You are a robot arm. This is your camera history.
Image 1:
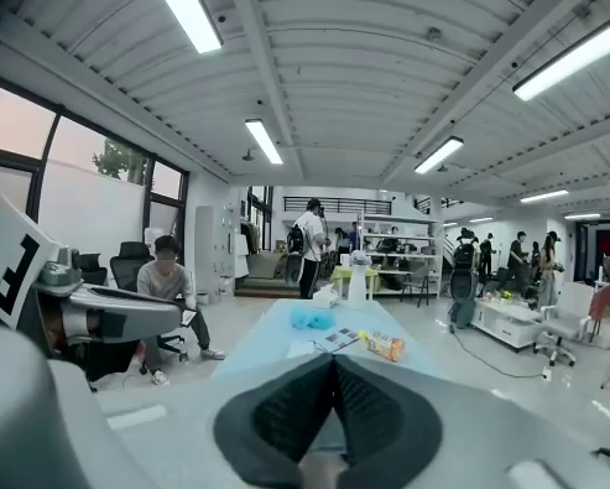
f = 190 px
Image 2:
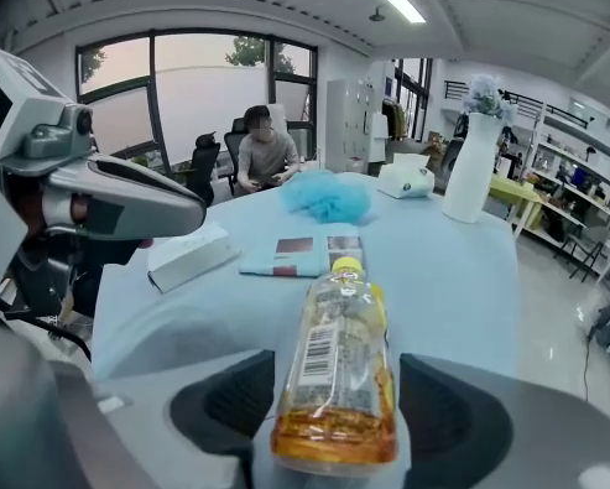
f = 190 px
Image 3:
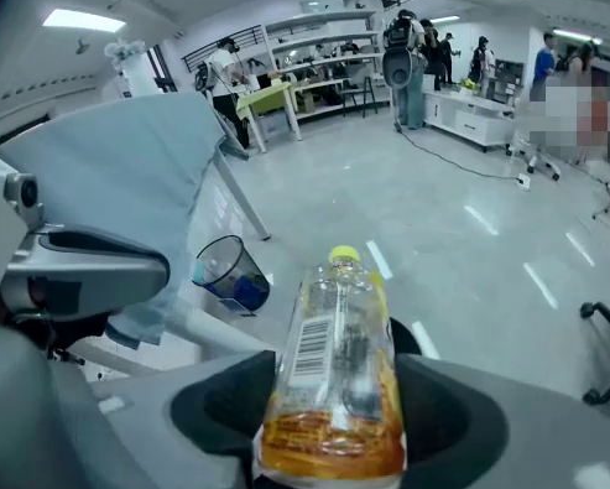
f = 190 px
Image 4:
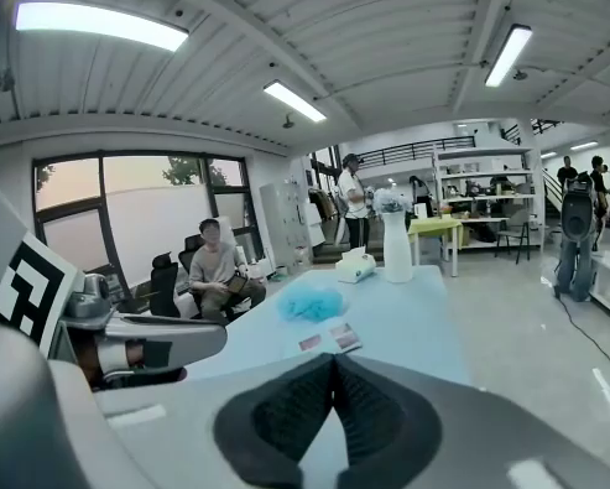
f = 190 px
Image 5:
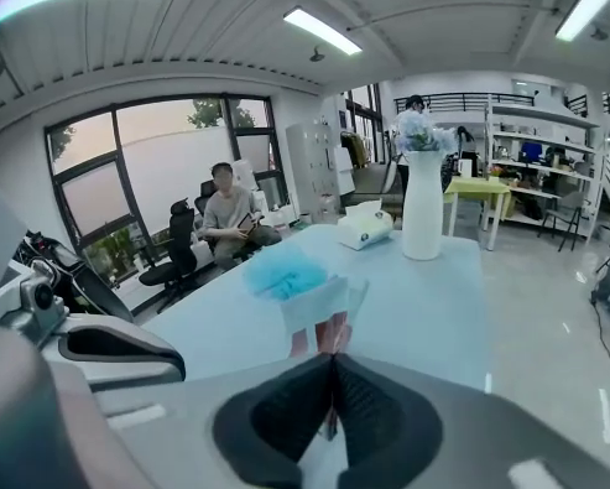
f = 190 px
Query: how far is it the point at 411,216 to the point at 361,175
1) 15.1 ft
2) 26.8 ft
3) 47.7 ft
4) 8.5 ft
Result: 1)
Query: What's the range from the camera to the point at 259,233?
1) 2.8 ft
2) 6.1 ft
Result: 2)
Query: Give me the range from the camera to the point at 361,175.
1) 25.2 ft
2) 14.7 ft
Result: 2)
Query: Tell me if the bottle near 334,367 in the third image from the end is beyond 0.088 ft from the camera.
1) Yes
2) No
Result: 1)
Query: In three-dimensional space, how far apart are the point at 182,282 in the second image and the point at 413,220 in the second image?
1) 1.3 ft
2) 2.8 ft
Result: 1)
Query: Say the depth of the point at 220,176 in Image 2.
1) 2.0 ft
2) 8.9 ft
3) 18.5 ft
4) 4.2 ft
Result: 2)
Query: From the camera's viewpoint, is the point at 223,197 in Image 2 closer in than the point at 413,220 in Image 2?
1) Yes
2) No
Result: 2)
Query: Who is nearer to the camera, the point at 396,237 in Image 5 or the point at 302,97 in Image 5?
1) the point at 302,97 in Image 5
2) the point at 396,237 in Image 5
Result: 2)
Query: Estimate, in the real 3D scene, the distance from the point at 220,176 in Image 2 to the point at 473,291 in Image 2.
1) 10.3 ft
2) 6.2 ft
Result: 1)
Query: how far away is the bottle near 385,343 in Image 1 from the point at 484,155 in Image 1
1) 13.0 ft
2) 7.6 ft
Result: 1)
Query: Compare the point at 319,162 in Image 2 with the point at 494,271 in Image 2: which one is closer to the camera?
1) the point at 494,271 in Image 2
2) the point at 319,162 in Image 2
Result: 1)
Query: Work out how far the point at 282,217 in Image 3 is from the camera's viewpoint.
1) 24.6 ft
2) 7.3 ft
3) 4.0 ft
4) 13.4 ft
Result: 3)
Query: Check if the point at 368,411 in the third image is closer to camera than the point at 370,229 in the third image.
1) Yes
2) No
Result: 1)
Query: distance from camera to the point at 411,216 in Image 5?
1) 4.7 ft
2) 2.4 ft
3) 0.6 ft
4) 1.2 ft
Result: 4)
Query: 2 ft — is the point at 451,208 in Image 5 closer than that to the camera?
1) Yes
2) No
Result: 2)
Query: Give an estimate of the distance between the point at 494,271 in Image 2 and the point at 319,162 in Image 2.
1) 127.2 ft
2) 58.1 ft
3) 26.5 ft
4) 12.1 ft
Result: 4)
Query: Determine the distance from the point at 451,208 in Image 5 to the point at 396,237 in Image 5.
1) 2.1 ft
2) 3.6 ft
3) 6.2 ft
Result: 3)
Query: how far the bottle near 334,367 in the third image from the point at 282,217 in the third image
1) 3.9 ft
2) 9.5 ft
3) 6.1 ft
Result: 1)
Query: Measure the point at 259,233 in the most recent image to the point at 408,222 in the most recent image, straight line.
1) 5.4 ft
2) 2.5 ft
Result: 1)
